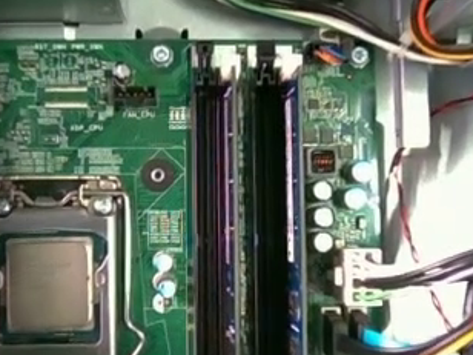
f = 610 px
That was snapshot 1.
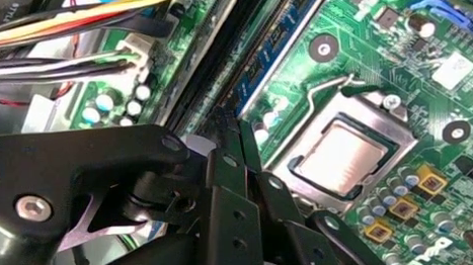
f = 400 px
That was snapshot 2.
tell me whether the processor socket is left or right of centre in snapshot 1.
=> left
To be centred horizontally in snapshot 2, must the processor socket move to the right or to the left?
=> left
